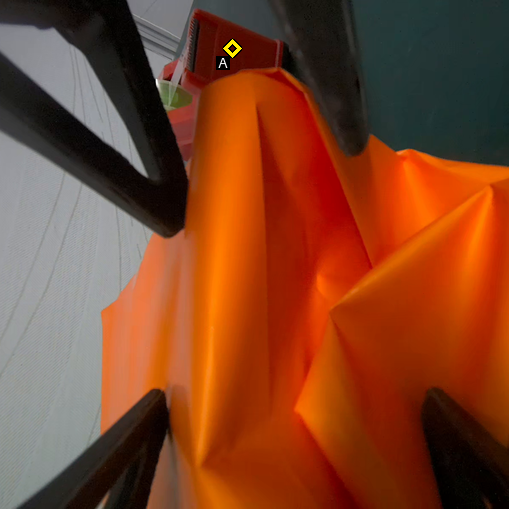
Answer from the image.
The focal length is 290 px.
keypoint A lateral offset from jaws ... 3.9 centimetres left.
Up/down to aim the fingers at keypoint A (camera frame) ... Up.
